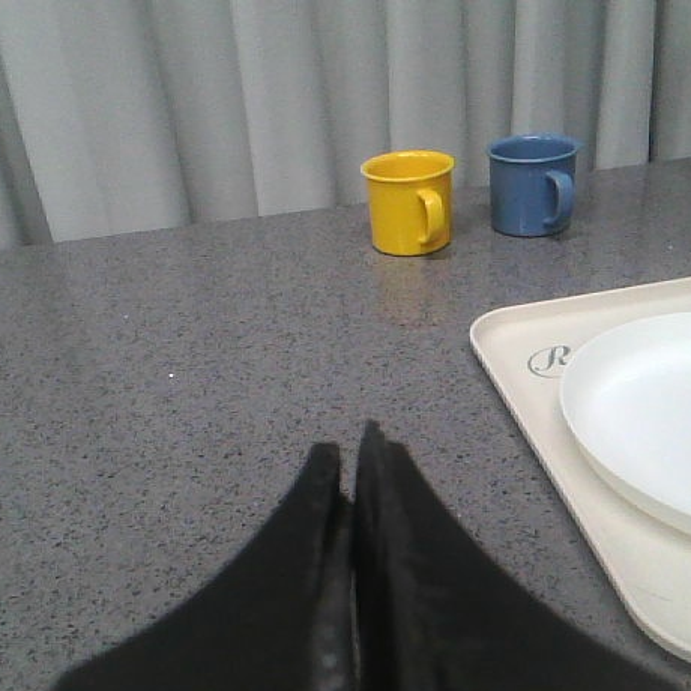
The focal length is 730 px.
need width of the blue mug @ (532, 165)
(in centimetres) Around 7.2 centimetres across.
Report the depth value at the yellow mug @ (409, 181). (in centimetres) That's 57.1 centimetres.
